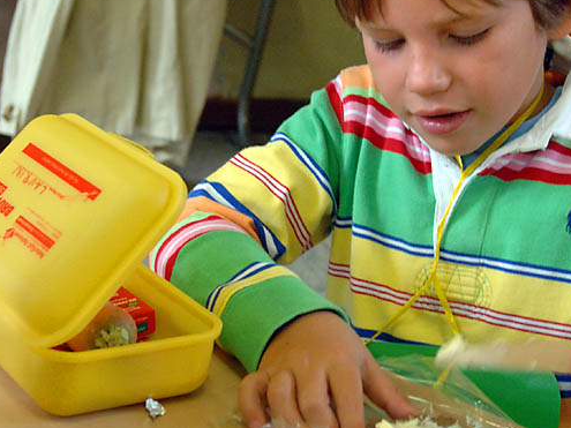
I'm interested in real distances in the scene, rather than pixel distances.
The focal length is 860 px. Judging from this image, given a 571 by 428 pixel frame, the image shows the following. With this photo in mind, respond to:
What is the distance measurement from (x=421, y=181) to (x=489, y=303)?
132mm

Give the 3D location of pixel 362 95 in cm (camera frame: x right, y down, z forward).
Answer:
(8, -12, 85)

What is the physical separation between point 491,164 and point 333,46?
81.8 inches

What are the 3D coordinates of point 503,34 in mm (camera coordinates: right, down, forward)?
(170, -140, 665)

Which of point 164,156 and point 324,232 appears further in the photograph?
point 164,156

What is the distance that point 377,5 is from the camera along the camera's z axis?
2.12 feet

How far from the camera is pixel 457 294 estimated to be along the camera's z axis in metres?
0.80

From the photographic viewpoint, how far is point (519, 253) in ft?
2.57

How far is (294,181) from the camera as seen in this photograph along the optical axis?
0.80 m

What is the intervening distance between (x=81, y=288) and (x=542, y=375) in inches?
17.8

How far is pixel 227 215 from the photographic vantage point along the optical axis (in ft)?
2.44

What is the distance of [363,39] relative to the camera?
71 cm

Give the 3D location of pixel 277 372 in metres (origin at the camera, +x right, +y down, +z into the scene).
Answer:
(-0.01, 0.10, 0.53)

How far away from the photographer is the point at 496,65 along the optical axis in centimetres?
67

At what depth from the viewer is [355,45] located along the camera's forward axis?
2712 millimetres

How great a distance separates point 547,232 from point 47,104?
4.96 ft

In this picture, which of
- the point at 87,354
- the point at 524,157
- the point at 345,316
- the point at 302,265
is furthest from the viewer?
the point at 302,265

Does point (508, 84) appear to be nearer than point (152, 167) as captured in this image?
No

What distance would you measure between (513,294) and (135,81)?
145 centimetres

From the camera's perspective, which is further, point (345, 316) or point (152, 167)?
point (345, 316)

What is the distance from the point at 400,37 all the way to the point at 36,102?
1494 millimetres

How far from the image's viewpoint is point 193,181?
7.46 feet

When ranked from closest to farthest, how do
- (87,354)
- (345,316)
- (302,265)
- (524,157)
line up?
1. (87,354)
2. (345,316)
3. (524,157)
4. (302,265)
